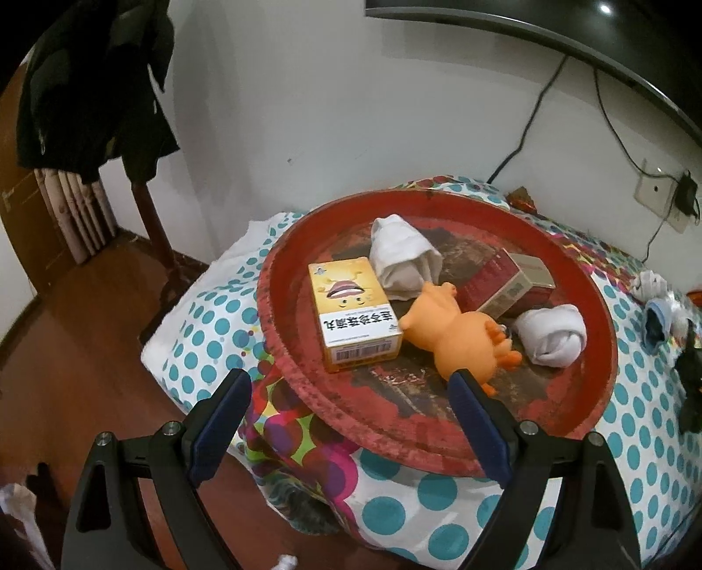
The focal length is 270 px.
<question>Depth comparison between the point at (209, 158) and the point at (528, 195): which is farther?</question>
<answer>point at (209, 158)</answer>
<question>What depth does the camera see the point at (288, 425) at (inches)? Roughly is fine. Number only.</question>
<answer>6</answer>
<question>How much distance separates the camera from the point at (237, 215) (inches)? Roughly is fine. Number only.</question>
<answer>32</answer>
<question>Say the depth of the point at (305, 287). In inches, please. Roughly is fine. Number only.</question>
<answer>10</answer>
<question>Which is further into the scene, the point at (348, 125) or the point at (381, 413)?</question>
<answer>point at (348, 125)</answer>
